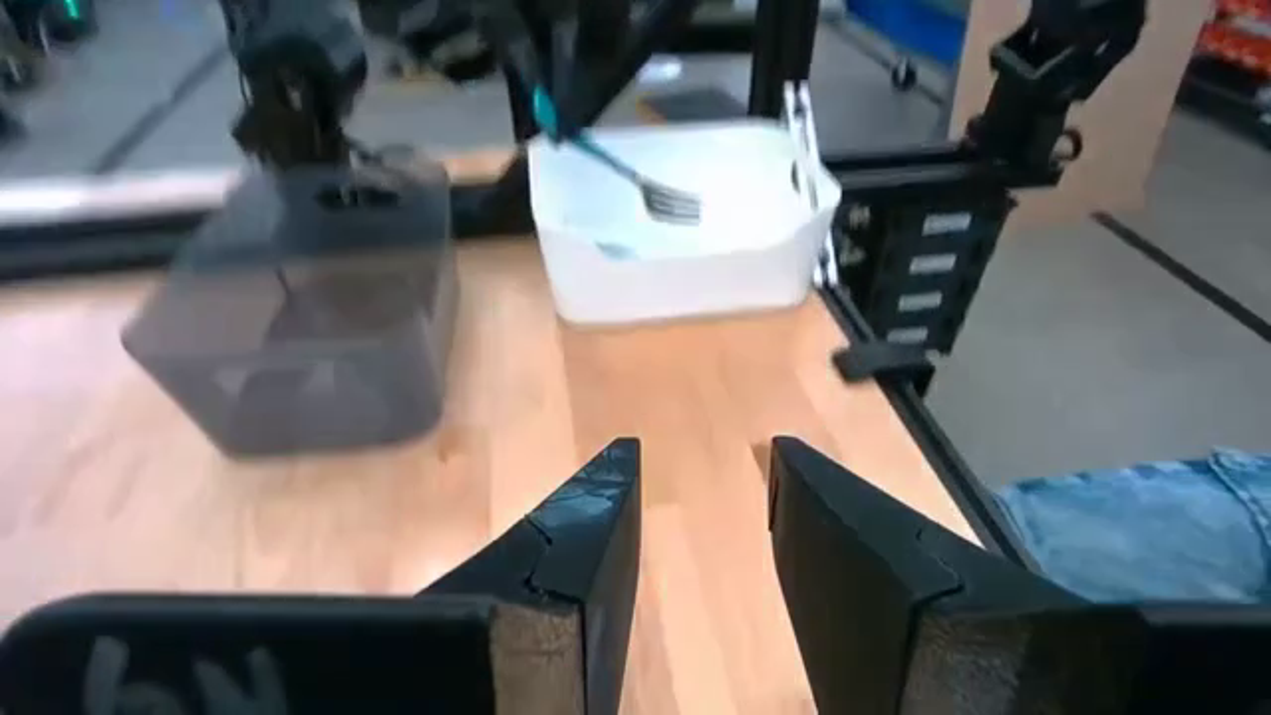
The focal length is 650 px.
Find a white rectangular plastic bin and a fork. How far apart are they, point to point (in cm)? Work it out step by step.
White rectangular plastic bin: at (638, 269), depth ≈ 40.4 cm
Fork: at (672, 205), depth ≈ 50.5 cm
Gap across the image ≈ 7.0 cm
Depth gap = 50.5 - 40.4 = 10.1 cm
Total distance = sqrt(gap across the image^2 + depth gap^2) = sqrt(7.0^2 + 10.1^2) = 12.3 cm
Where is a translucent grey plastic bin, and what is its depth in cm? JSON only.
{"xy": [284, 364], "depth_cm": 30.5}
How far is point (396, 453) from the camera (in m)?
0.355
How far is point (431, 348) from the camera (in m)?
0.346
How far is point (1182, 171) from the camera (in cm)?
248.4
